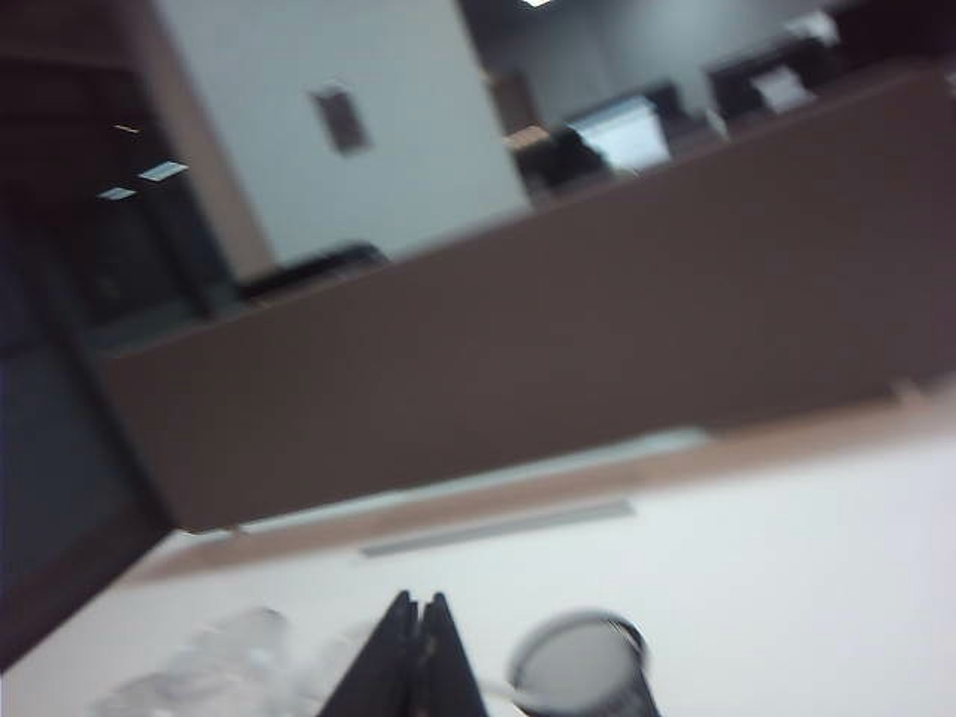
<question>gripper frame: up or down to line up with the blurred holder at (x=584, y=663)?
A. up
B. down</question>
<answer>B</answer>
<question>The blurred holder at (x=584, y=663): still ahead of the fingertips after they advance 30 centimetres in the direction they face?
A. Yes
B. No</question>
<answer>B</answer>
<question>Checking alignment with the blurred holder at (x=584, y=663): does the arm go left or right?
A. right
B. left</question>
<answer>A</answer>
